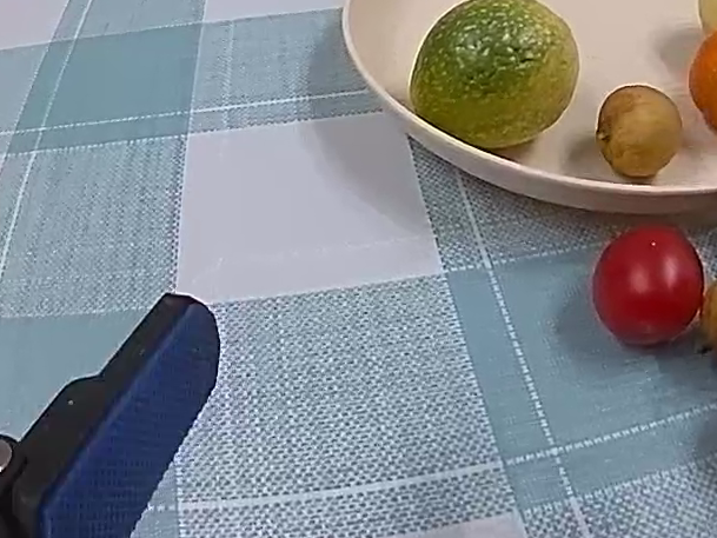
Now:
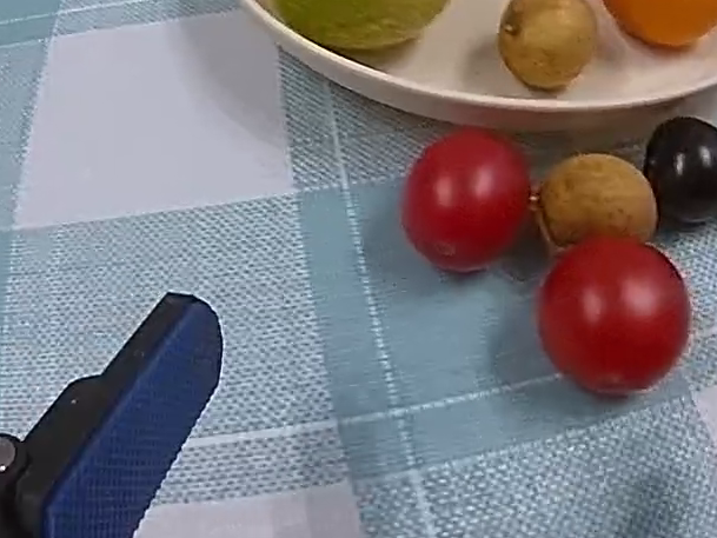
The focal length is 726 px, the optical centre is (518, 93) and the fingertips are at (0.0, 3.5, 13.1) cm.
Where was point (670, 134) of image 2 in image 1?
out of view
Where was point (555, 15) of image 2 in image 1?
[636, 114]
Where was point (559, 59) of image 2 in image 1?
[650, 152]
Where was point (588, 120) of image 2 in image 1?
[688, 202]
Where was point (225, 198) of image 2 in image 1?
[380, 278]
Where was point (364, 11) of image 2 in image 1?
[501, 114]
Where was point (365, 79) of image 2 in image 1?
[504, 171]
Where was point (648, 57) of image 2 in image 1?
out of view
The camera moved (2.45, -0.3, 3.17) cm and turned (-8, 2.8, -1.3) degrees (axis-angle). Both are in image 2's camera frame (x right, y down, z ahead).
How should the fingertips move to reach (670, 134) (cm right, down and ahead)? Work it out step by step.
Same point in image 1: out of view, so can't triangulate
Depth by eye: about 18.3 cm
Right of the camera = (x - centre x) * depth / focal length = (670 - 518) * 18.3 / 726 = 3.8 cm
Down from the camera = (y - centre y) * depth / focal length = (134 - 93) * 18.3 / 726 = 1.0 cm
From the fingertips = (right, down, depth) - fingertips = (3.8, 1.0, 18.3) - (0.0, 3.5, 13.1) = (3.8, -2.5, 5.2) cm
Between the fingers? no
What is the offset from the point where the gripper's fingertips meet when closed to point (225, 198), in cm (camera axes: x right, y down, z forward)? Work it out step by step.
Same point in image 1: (380, 278)
Lens distortion: too large to triangulate
Depth by eye: about 17.7 cm
Right of the camera: about -7.6 cm
Down from the camera: about 2.7 cm
From the fingertips = (right, down, depth) - fingertips = (-7.6, 2.7, 17.7) - (0.0, 3.5, 13.1) = (-7.6, -0.8, 4.6) cm
Between the fingers? no
